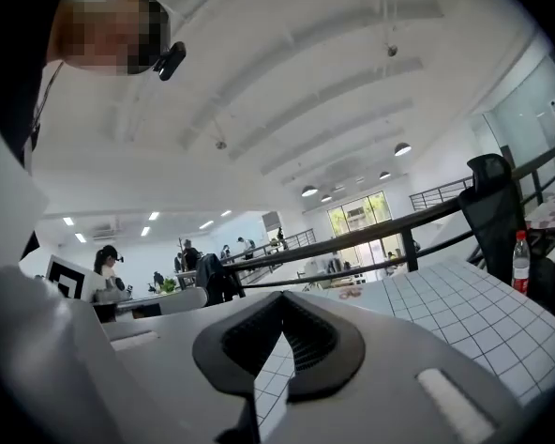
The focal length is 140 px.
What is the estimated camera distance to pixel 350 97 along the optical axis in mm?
2375

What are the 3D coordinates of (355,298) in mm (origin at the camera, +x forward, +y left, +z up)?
(560, -360, -361)

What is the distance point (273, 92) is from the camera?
7.006ft

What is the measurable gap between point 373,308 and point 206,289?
1152 millimetres

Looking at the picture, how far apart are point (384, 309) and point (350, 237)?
438 millimetres

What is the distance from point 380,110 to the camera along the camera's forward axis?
2.711 m

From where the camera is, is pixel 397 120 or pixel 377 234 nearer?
pixel 377 234

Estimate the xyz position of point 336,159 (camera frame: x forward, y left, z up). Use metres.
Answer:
(4.527, -2.067, 2.232)

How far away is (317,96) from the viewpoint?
7.777 ft

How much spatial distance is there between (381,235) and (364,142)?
4.851m

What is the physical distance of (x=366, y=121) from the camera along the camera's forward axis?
9.943 ft

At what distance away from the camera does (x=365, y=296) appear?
0.552m

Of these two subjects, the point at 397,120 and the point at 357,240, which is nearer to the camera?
the point at 357,240

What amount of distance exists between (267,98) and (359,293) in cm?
328.1

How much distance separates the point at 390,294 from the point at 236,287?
1164 mm

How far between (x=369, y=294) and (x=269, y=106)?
339.7 centimetres

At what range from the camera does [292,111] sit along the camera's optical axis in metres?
2.672

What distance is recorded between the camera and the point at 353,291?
634mm

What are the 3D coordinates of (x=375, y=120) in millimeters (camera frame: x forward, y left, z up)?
(2949, -2734, 2856)

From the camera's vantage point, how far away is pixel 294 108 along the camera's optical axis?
2635 millimetres
